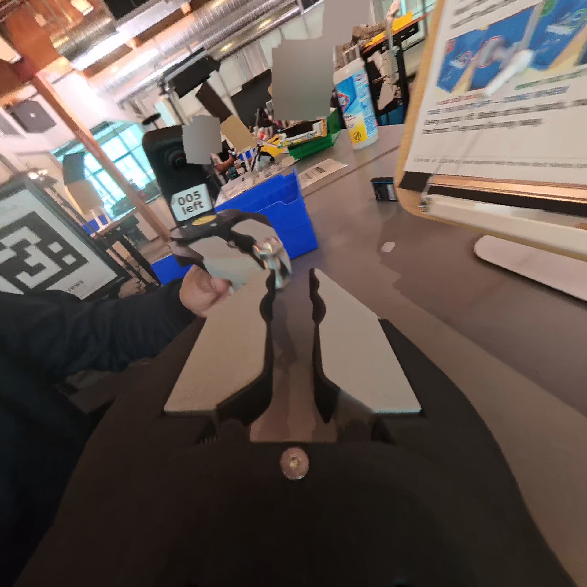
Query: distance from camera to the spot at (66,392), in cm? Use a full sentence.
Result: The spot at (66,392) has a depth from the camera of 47.7 cm.
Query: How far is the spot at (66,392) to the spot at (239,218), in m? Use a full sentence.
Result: The actual distance between the spot at (66,392) and the spot at (239,218) is close to 0.522 m.
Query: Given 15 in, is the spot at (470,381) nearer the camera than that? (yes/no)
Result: yes
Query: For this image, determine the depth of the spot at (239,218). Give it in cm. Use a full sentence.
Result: The spot at (239,218) appears at a camera distance of 24.5 cm.
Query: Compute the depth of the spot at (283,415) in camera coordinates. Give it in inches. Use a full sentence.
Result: The spot at (283,415) appears at a camera distance of 8.7 in.
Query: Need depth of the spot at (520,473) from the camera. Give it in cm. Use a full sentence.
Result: From the lens, the spot at (520,473) is about 13.3 cm away.
